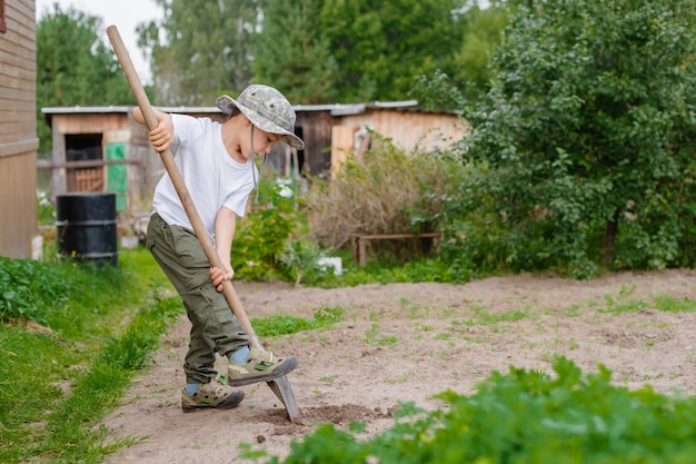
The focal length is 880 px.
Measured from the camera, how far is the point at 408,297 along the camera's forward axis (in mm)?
9703

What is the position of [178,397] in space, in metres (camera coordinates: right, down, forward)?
(-1.11, 1.08, 5.75)

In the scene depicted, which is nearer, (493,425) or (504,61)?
(493,425)

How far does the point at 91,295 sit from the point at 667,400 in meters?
7.86

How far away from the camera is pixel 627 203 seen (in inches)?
448

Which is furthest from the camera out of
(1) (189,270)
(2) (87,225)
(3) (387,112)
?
(3) (387,112)

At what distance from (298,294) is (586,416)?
8054 millimetres

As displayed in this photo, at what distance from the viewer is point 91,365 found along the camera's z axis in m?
6.85

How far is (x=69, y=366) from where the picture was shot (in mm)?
6953

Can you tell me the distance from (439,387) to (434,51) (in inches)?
1491

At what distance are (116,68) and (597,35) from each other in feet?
90.8

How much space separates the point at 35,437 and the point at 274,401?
1.41m

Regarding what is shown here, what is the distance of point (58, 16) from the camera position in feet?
108

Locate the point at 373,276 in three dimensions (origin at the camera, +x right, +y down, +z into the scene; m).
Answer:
(0.32, 0.57, 11.32)

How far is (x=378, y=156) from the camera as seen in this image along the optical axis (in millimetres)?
13328

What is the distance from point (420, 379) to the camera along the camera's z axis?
19.0 ft

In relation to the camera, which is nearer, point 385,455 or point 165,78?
point 385,455

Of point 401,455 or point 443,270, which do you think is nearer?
point 401,455

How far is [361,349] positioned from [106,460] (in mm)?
2755

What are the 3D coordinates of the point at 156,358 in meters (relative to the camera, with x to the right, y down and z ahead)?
(-1.53, 1.01, 6.99)

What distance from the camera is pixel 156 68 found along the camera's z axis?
49.3 metres

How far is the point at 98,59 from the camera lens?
34344 mm

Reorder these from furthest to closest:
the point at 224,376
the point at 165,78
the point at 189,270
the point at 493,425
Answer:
the point at 165,78 > the point at 224,376 > the point at 189,270 > the point at 493,425
